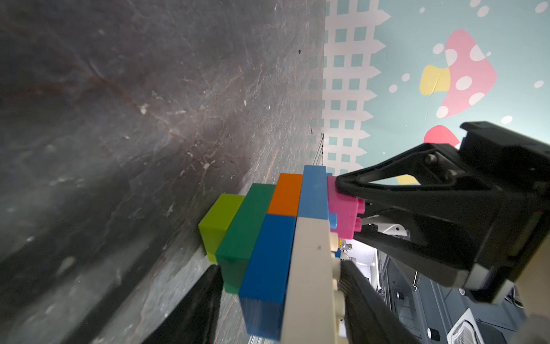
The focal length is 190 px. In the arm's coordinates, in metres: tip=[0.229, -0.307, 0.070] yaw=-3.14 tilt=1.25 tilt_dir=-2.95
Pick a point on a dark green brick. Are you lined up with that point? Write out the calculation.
Dark green brick: at (244, 226)
Where the gripper would land if it went straight down: (242, 266)
Error right in the image ≈ 0.016 m
Error up in the image ≈ 0.011 m
Image right, in the arm's axes = (cos(yaw), sin(yaw)) = (cos(-3.14), sin(-3.14)) = (-1.000, -0.002)
Image up, in the arm's axes = (-sin(yaw), cos(yaw)) = (0.002, -1.000)
Move = error right × image right + error up × image up = 0.016 × (-1.000, -0.002) + 0.011 × (0.002, -1.000) = (-0.016, -0.011) m
New position = tip + move = (0.229, -0.307) + (-0.016, -0.011) = (0.213, -0.318) m
Distance to move = √((-0.016)² + (-0.011)²) = 0.019 m
Lined up (within 0.02 m)? 0.019 < 0.02, so yes
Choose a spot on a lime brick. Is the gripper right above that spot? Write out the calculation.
Lime brick: at (218, 220)
Where the gripper would land if it went straight down: (242, 266)
Error right in the image ≈ 0.016 m (measured in the arm's xy plane; from this camera angle, the point appears left of the landing spot)
Error up in the image ≈ 0.011 m
Image right, in the arm's axes = (cos(yaw), sin(yaw)) = (cos(-3.14), sin(-3.14)) = (-1.000, -0.002)
Image up, in the arm's axes = (-sin(yaw), cos(yaw)) = (0.002, -1.000)
Move = error right × image right + error up × image up = 0.016 × (-1.000, -0.002) + 0.011 × (0.002, -1.000) = (-0.016, -0.011) m
New position = tip + move = (0.229, -0.307) + (-0.016, -0.011) = (0.213, -0.318) m
Distance to move = √((-0.016)² + (-0.011)²) = 0.019 m
Lined up (within 0.02 m)? 0.019 < 0.02, so yes
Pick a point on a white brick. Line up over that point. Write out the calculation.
White brick: at (309, 267)
Where the gripper would land if it went straight down: (242, 266)
Error right in the image ≈ -0.001 m
Error up in the image ≈ 0.009 m
Image right, in the arm's axes = (cos(yaw), sin(yaw)) = (cos(-3.14), sin(-3.14)) = (-1.000, -0.002)
Image up, in the arm's axes = (-sin(yaw), cos(yaw)) = (0.002, -1.000)
Move = error right × image right + error up × image up = -0.001 × (-1.000, -0.002) + 0.009 × (0.002, -1.000) = (0.001, -0.009) m
New position = tip + move = (0.229, -0.307) + (0.001, -0.009) = (0.230, -0.316) m
Distance to move = √(0.001² + (-0.009)²) = 0.009 m
Already lined up (within 0.02 m)? 0.009 < 0.02, so yes
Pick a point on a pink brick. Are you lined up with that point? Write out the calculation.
Pink brick: at (343, 211)
Where the gripper would land if it went straight down: (242, 266)
Error right in the image ≈ 0.064 m
Error up in the image ≈ 0.005 m
Image right, in the arm's axes = (cos(yaw), sin(yaw)) = (cos(-3.14), sin(-3.14)) = (-1.000, -0.002)
Image up, in the arm's axes = (-sin(yaw), cos(yaw)) = (0.002, -1.000)
Move = error right × image right + error up × image up = 0.064 × (-1.000, -0.002) + 0.005 × (0.002, -1.000) = (-0.064, -0.005) m
New position = tip + move = (0.229, -0.307) + (-0.064, -0.005) = (0.165, -0.312) m
Distance to move = √((-0.064)² + (-0.005)²) = 0.064 m
Lined up (within 0.02 m)? 0.064 ≥ 0.02, so no
